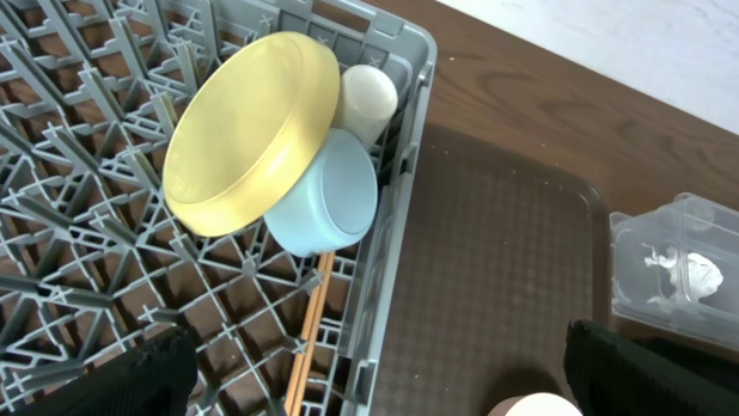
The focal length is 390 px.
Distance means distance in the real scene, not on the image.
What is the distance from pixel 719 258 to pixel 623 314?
0.20 meters

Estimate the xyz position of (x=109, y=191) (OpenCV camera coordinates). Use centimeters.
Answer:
(-23.4, -1.5, 35.1)

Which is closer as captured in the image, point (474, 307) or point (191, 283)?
point (191, 283)

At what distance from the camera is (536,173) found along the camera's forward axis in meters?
0.51

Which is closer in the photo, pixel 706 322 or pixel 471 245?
pixel 471 245

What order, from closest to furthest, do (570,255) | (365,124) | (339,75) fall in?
(339,75), (365,124), (570,255)

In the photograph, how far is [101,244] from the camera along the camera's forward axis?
0.34 metres

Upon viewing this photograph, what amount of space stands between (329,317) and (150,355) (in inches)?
11.94

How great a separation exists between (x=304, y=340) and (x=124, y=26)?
315 millimetres

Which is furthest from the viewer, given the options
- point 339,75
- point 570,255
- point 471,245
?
point 570,255

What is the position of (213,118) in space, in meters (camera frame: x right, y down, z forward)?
(-0.126, -0.072, 0.314)

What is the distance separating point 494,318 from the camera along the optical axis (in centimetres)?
43.2

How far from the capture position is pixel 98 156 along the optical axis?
0.35m

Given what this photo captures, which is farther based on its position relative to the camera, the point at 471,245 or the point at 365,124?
the point at 471,245

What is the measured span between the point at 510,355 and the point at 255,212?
32.7cm

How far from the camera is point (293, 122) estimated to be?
0.25 m

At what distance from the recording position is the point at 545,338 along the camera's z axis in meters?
0.44

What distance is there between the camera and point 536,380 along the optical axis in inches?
16.74

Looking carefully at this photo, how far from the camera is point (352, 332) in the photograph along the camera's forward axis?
34.2 cm

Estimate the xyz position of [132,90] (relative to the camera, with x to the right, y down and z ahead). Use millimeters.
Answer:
(-230, -114, 377)

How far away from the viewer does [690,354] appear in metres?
0.49

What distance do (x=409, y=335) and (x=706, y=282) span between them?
42.5cm

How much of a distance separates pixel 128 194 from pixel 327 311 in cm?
20.9
